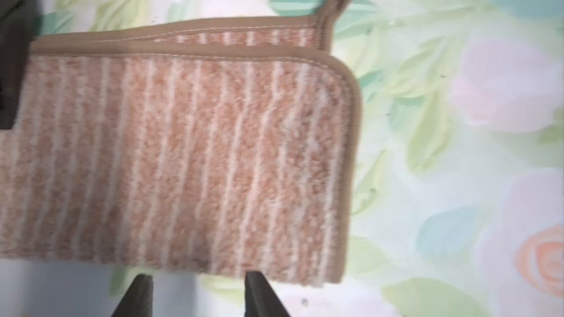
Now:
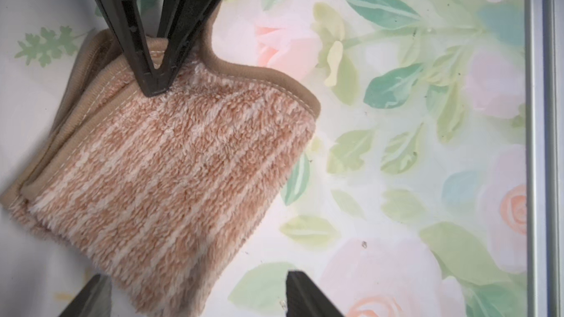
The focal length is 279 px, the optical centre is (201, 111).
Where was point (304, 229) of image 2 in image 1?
[229, 282]
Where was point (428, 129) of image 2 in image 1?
[393, 157]
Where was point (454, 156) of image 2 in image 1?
[435, 191]
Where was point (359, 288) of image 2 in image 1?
out of view
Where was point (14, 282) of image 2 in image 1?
out of view
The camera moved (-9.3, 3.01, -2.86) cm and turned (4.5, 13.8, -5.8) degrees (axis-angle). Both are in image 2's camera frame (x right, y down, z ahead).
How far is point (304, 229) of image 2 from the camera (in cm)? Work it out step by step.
In image 1: (229, 282)
Lens distortion: small, but non-square pixels can throw off triangulation
Depth ≈ 17.1 cm
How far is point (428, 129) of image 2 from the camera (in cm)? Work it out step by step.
In image 1: (393, 157)
Lens distortion: small
Without the rotation = (393, 157) rotated by (-4.5, -13.8, 5.8) degrees = (303, 187)
Shift in x = 303 - 428 = -125 px
Pixels from centre = 303 - 201 = 102 px
Depth = (focal length · move right - pixels from centre · move ahead) / shift = (279 · (-9.3) - 102 · (-2.86)) / (-125) = (-2594.7 - (-291.72)) / (-125) = -2302.98 / (-125) = 18.4 cm
